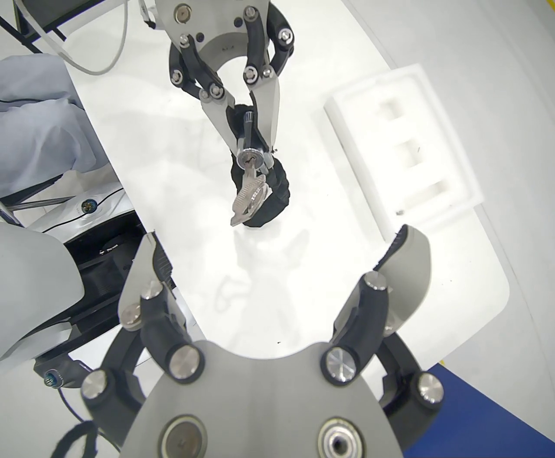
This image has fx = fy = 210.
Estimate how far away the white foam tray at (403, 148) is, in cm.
40.8
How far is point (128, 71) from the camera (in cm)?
40.0
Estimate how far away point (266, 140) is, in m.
0.153
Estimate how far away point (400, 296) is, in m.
0.079
